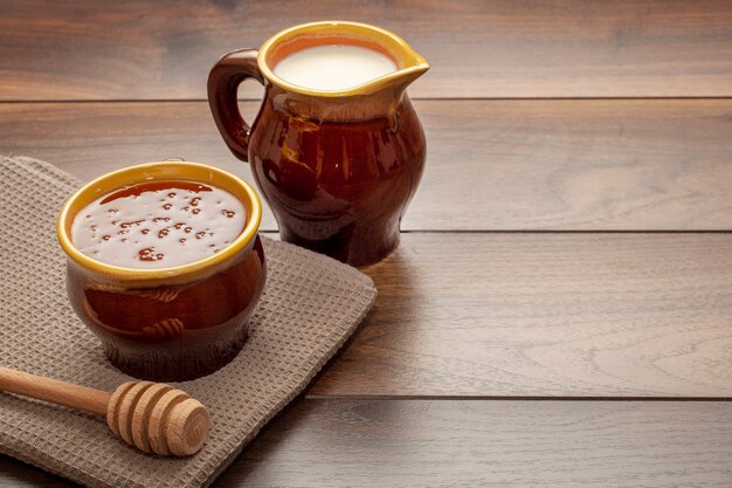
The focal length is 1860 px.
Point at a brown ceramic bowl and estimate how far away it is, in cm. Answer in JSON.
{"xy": [172, 295], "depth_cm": 75.2}
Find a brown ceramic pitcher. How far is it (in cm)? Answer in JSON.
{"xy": [327, 141], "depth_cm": 82.3}
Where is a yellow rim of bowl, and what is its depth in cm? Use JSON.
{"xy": [145, 176], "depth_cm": 80.1}
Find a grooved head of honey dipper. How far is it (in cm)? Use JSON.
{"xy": [158, 419], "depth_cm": 73.6}
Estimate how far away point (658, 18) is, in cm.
108.5
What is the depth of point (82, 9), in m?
1.095
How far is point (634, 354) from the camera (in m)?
0.811
